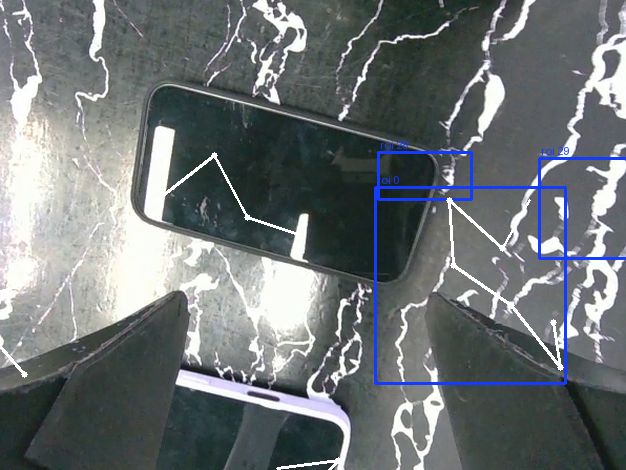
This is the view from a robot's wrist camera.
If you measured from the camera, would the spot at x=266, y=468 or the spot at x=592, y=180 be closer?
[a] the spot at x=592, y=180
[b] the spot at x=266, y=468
[a] the spot at x=592, y=180
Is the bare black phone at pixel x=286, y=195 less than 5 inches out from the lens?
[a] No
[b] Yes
[a] No
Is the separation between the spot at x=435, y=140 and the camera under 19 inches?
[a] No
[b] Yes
[b] Yes
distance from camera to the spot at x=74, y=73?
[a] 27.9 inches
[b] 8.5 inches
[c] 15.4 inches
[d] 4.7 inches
[b] 8.5 inches
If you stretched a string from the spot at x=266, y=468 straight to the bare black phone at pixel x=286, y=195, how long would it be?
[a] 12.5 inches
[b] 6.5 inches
[b] 6.5 inches
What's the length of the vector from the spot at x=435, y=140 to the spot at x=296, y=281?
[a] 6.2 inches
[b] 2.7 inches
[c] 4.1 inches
[c] 4.1 inches
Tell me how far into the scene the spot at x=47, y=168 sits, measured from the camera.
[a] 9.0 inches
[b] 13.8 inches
[a] 9.0 inches
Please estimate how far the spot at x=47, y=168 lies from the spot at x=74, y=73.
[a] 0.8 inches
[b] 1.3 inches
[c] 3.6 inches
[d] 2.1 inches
[d] 2.1 inches
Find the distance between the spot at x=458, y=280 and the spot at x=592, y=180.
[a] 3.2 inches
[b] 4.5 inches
[a] 3.2 inches
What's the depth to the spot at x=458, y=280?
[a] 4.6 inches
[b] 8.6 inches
[b] 8.6 inches
